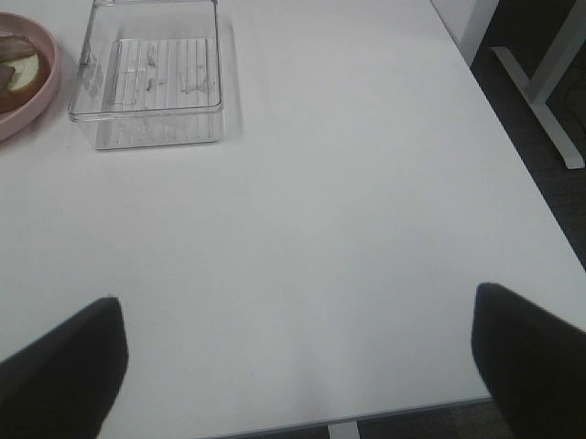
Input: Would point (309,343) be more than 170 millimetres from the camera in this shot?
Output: yes
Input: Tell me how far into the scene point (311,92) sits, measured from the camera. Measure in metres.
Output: Point (311,92) sits about 0.49 metres away.
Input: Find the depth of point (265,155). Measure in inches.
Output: Somewhere near 17 inches.
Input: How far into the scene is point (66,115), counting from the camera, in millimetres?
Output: Depth: 460 millimetres.
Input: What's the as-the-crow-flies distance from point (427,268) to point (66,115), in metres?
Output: My estimate is 0.37 metres.
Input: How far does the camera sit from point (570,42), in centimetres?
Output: Close to 124 centimetres.
